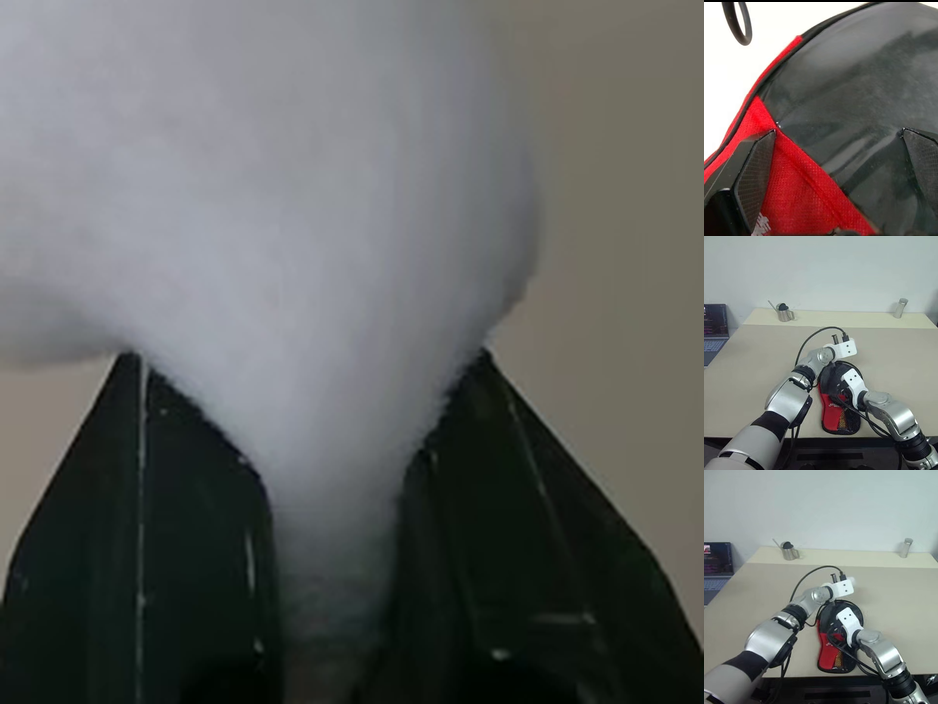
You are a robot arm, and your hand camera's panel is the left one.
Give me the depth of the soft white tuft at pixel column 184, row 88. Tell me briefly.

Roughly 0.068m.

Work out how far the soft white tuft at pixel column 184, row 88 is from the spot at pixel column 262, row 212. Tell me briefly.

My estimate is 0.008m.

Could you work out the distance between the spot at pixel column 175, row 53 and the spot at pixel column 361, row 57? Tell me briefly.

Approximately 0.011m.

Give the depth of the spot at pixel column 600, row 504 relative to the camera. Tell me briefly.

0.071m or so.

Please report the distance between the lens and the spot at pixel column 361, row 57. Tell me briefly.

Estimated at 0.071m.

